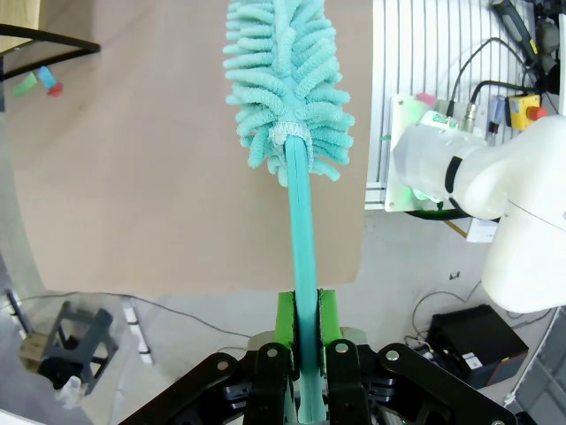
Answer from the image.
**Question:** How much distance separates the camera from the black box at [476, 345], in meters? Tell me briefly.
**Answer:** That's 1.479 m.

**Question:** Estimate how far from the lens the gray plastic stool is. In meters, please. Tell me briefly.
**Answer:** The camera is 1.191 m from the gray plastic stool.

